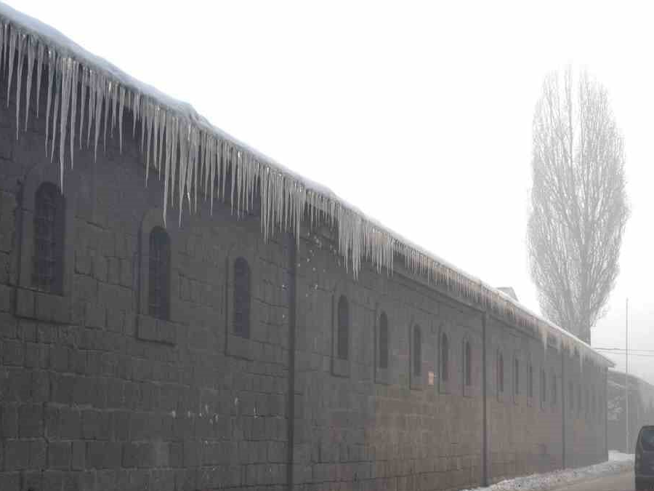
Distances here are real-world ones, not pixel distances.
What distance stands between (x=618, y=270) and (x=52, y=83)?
146 ft

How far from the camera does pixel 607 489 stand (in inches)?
1178

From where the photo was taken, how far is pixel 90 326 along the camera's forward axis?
1139 cm

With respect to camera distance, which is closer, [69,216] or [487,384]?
[69,216]

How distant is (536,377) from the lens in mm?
37109

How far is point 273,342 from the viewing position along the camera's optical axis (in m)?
16.1

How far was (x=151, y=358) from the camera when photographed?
1262cm

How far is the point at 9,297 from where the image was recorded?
10.1m

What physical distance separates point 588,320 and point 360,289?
33406 millimetres

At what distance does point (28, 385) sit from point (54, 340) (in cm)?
62

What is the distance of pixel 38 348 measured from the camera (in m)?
10.5

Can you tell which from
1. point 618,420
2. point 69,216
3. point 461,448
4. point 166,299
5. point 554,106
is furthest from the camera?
point 618,420

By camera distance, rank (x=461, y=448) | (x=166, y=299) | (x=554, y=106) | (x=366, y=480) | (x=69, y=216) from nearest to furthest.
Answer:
(x=69, y=216)
(x=166, y=299)
(x=366, y=480)
(x=461, y=448)
(x=554, y=106)

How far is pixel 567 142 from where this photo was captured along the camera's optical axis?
52362mm

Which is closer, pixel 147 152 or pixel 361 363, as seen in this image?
pixel 147 152

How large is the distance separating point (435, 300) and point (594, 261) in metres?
27.7

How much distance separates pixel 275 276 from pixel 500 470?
16.1m

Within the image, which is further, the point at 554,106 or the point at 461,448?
the point at 554,106

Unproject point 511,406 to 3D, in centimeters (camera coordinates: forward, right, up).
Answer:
(3252, 542, -474)

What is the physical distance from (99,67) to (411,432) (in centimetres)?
1349

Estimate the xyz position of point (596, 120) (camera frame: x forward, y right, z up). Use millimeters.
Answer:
(52492, 12753, 5934)

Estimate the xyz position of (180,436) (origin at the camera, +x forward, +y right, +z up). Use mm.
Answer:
(13228, -1785, -2320)

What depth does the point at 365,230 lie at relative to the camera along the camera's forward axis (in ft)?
62.9
